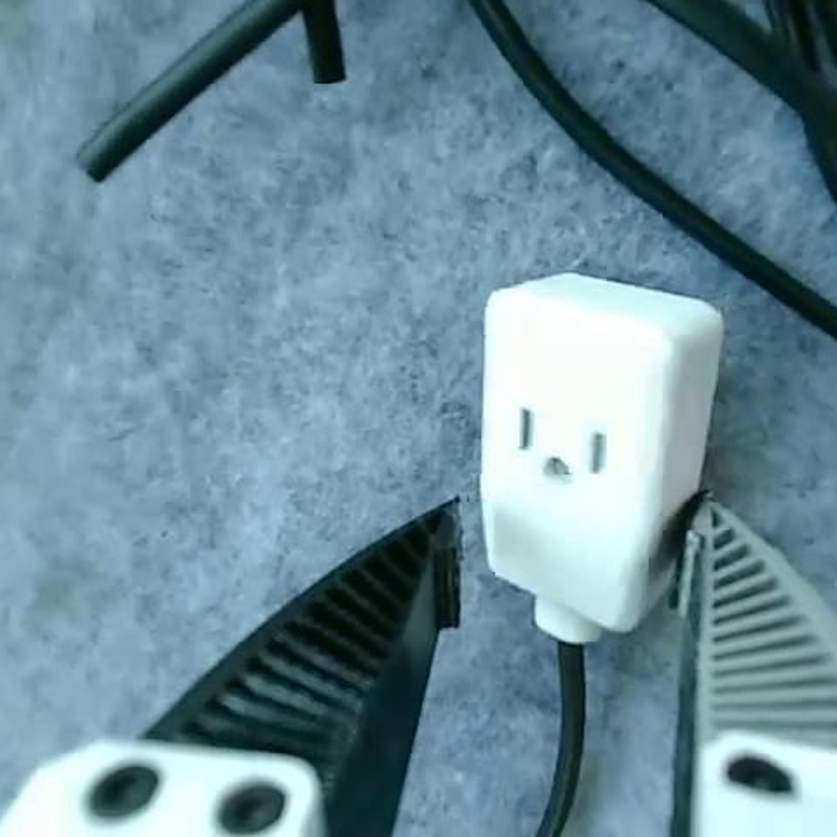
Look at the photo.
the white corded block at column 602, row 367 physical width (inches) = 1.3
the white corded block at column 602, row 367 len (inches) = 2.3
